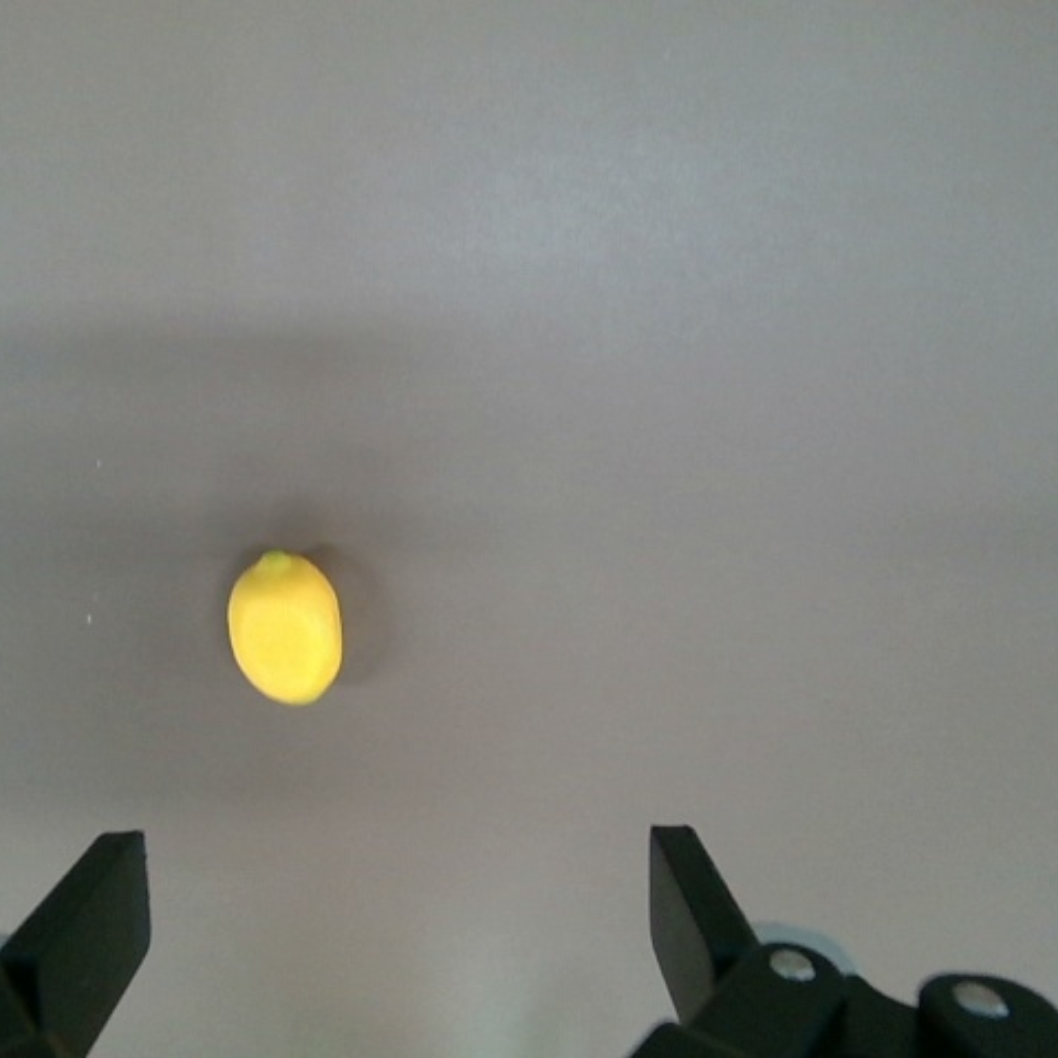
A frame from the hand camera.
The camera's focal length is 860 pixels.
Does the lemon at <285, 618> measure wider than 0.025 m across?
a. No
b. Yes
b. Yes

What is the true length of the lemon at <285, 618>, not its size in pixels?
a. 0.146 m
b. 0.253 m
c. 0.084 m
c. 0.084 m

